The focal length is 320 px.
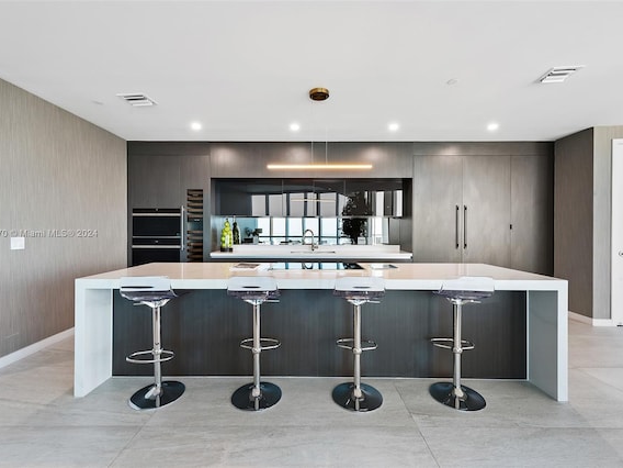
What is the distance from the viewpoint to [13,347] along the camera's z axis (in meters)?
2.96

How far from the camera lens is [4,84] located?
112 inches

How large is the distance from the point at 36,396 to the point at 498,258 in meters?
5.40

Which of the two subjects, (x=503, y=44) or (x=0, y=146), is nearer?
(x=503, y=44)

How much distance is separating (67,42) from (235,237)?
10.9 ft

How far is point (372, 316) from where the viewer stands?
104 inches

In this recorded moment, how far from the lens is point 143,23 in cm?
202

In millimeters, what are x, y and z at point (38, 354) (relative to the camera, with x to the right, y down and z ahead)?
(-2695, 1187, 3159)

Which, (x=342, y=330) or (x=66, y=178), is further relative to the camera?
(x=66, y=178)

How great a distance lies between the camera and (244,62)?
2497mm

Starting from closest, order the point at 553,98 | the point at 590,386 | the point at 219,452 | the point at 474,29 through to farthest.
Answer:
the point at 219,452 < the point at 474,29 < the point at 590,386 < the point at 553,98

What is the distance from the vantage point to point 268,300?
7.53 ft

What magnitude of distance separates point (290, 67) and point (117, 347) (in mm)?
2683

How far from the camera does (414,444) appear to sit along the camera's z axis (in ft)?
6.08

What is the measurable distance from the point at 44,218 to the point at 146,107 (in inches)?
61.5

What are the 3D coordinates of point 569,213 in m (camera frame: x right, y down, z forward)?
(3.54, -0.28, 4.46)

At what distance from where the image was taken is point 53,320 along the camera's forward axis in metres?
3.42

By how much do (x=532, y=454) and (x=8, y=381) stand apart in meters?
3.75

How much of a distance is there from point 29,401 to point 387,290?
276 cm

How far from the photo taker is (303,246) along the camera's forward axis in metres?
5.17

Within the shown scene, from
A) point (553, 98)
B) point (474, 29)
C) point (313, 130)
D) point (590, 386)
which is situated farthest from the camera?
point (313, 130)

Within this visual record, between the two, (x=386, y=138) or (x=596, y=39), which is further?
(x=386, y=138)

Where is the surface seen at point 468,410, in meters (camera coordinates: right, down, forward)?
(1.06, 1.19, 2.19)
